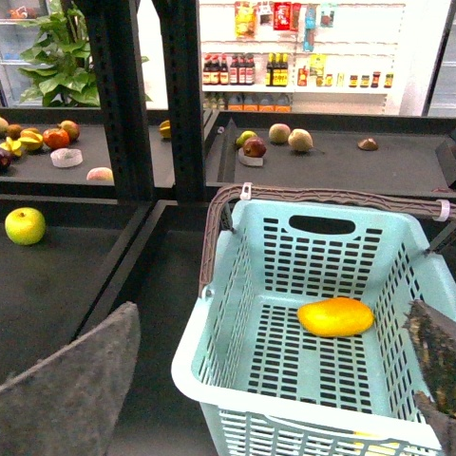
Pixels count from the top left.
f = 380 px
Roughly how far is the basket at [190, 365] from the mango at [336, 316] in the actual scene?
32.0 cm.

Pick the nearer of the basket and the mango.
The basket.

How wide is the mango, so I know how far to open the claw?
6.3 cm.

